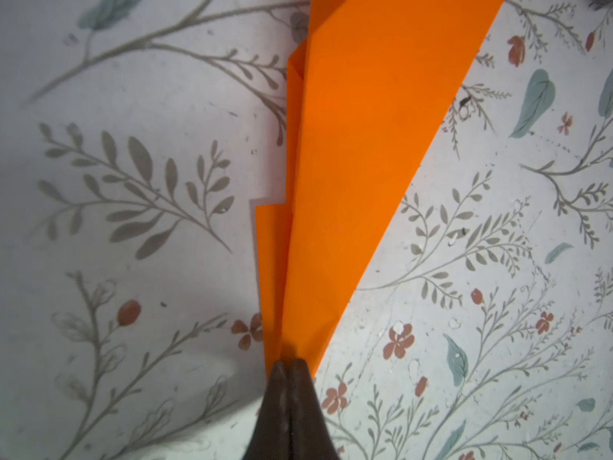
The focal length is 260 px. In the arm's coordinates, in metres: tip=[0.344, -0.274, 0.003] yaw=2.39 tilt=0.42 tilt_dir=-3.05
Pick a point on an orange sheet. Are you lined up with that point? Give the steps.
Orange sheet: pixel (378, 68)
Spot straight below the gripper: (285, 367)
Offset right in the picture ≈ 0.040 m
Offset up in the picture ≈ 0.108 m
Picture right, in the arm's axes = (cos(yaw), sin(yaw)) = (cos(2.39), sin(2.39)) = (-0.731, 0.683)
Picture up, in the arm's axes = (-sin(yaw), cos(yaw)) = (-0.683, -0.731)
Move = offset right × picture right + offset up × picture up = 0.040 × (-0.731, 0.683) + 0.108 × (-0.683, -0.731) = (-0.103, -0.052) m
Goal = tip + move = (0.344, -0.274) + (-0.103, -0.052) = (0.241, -0.326) m
Distance to move = √((-0.103)² + (-0.052)²) = 0.115 m
Lined up (within 0.02 m)? 0.115 ≥ 0.02, so no
